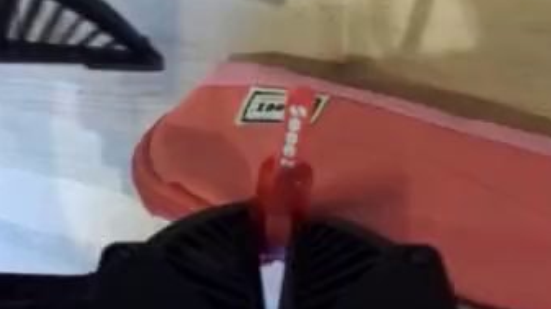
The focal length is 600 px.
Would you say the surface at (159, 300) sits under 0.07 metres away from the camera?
no
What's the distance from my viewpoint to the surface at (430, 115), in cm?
24.7 centimetres
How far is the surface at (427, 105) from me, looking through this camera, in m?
0.280 metres
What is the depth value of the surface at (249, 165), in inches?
9.3 inches
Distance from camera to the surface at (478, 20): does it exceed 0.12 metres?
yes
